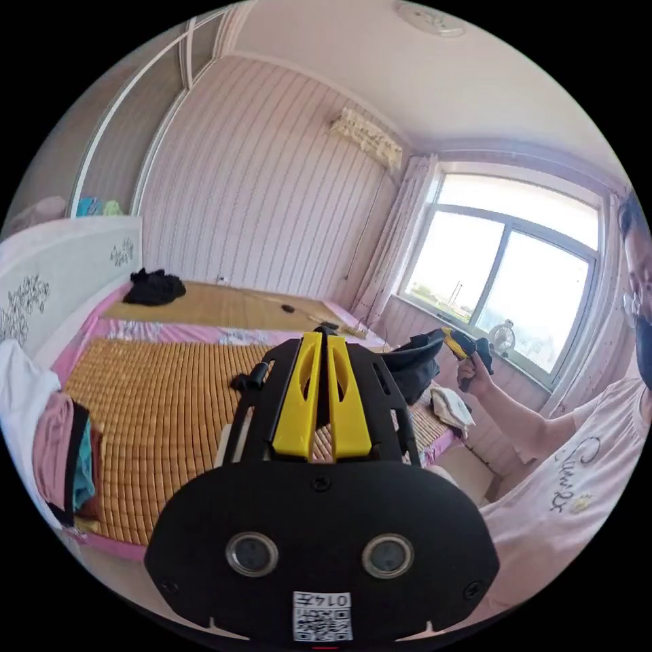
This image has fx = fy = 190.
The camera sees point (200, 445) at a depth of 0.44 m.
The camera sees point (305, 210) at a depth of 1.87 m.
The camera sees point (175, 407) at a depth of 0.51 m.
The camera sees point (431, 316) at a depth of 1.98 m.
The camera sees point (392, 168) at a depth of 1.85 m.
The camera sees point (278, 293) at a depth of 2.13 m.
